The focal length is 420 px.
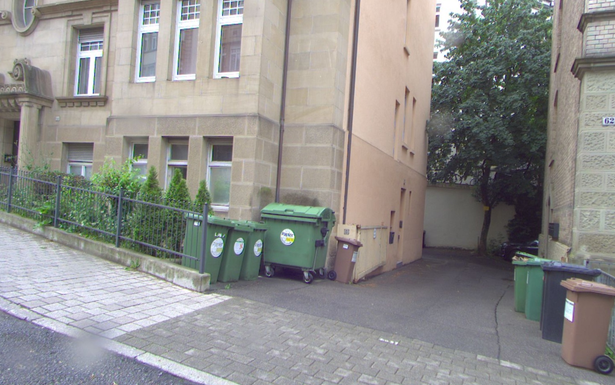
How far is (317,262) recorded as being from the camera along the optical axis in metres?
8.15

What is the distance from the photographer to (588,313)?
4.35m

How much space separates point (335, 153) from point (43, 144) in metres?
8.80

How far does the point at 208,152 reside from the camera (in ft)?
30.4

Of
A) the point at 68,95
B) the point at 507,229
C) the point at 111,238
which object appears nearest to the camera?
the point at 111,238

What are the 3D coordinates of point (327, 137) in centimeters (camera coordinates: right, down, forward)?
(43, -112, 900)

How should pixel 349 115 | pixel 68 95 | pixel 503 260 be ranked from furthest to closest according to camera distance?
pixel 503 260 → pixel 68 95 → pixel 349 115

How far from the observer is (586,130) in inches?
277

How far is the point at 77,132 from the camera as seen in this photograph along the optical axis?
1211 cm

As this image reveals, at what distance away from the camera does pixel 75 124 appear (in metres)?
12.2

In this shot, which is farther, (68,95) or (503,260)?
(503,260)

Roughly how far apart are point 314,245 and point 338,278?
1.19m

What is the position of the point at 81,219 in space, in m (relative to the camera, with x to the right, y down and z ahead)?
(-4.27, 0.50, 8.28)

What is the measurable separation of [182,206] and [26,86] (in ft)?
25.9

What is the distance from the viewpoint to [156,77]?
978 centimetres

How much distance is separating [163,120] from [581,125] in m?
8.47

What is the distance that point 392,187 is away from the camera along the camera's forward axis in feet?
45.1

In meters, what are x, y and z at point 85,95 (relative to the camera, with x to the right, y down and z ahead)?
(-6.23, -2.60, 12.39)

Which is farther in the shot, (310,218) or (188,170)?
(188,170)

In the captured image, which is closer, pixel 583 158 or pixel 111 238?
pixel 583 158

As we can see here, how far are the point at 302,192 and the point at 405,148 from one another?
24.9 feet

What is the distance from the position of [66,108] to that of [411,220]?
1235 cm

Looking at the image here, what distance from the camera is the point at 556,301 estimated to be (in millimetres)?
5471
